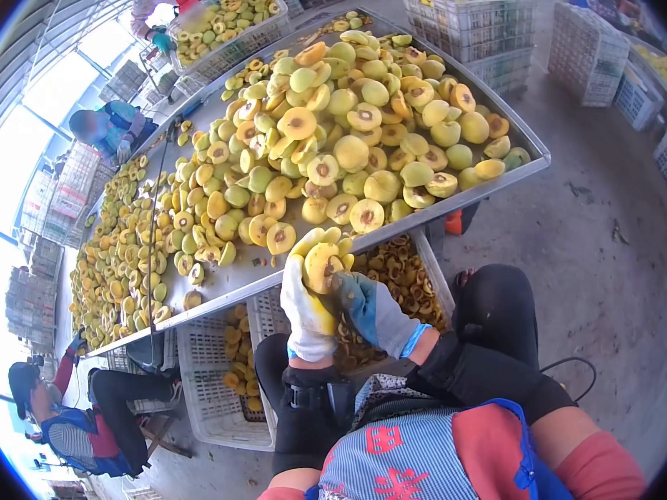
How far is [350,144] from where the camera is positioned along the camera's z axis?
438mm

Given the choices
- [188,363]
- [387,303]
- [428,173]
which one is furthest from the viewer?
[188,363]

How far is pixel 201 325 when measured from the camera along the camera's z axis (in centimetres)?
84.6

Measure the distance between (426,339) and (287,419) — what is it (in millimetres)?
218

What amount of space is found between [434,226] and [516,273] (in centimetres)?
27.2

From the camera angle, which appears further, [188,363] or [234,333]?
[234,333]

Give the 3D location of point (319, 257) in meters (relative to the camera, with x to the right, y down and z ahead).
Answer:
(-0.018, 0.010, 0.328)

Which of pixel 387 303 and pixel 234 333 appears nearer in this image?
pixel 387 303

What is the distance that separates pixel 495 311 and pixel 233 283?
515 millimetres

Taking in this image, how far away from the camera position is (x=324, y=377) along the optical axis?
32.3 cm

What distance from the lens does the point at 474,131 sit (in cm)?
40.6

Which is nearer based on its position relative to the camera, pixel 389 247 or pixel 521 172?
pixel 521 172

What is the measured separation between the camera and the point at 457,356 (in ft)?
0.866

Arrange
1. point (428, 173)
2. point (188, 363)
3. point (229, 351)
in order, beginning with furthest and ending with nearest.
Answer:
point (229, 351), point (188, 363), point (428, 173)

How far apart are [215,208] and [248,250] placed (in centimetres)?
13.1

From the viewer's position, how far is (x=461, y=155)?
0.416 meters

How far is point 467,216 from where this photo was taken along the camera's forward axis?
71.6cm

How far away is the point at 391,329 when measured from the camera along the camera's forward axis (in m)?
0.303

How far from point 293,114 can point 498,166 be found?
375 mm

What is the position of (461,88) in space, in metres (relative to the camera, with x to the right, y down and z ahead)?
(0.268, -0.338, 0.411)

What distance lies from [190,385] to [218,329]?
10.88 inches

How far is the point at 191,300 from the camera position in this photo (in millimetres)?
548

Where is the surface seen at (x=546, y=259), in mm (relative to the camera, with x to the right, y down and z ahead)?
(712, 35, 642)
